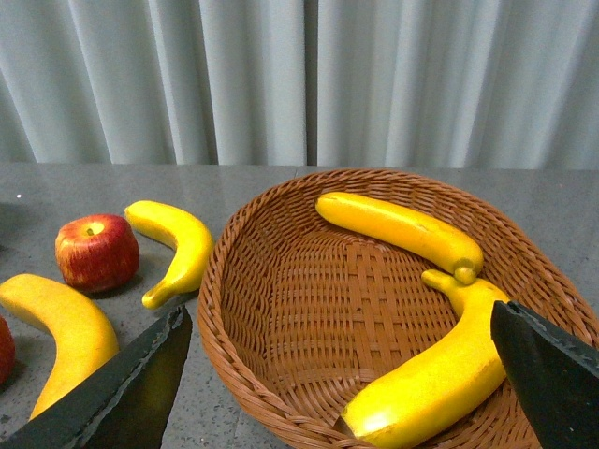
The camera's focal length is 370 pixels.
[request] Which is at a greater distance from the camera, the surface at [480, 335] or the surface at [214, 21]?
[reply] the surface at [214, 21]
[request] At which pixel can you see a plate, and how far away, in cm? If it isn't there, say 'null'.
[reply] null
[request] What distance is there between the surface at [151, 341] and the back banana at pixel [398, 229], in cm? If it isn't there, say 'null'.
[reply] 31.1 centimetres
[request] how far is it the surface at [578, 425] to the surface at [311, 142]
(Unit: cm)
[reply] 58.7 centimetres
